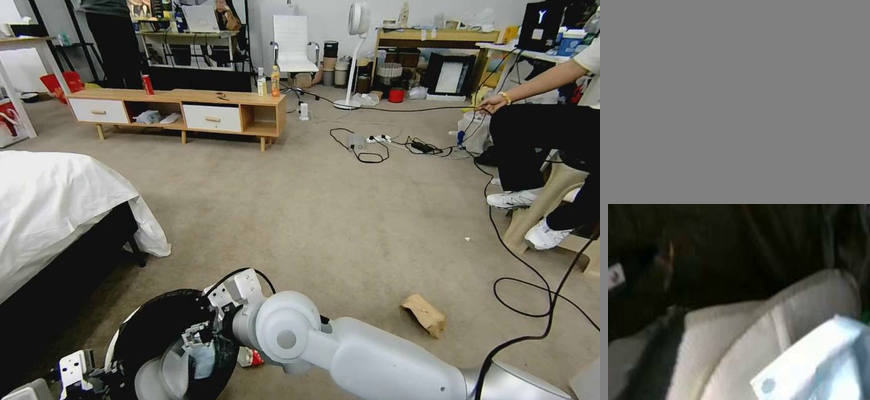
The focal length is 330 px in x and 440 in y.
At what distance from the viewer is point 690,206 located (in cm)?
26.3

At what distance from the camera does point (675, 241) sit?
279 mm

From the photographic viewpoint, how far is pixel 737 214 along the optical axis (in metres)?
0.28

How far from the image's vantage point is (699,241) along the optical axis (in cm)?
28.6

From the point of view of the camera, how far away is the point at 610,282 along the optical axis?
0.24 m

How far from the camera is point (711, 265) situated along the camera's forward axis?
304mm

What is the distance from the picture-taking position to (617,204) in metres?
0.23

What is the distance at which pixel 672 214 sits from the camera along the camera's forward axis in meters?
0.26

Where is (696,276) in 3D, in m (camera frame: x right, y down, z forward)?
(-0.037, -0.018, 0.306)

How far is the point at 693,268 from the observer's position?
301mm
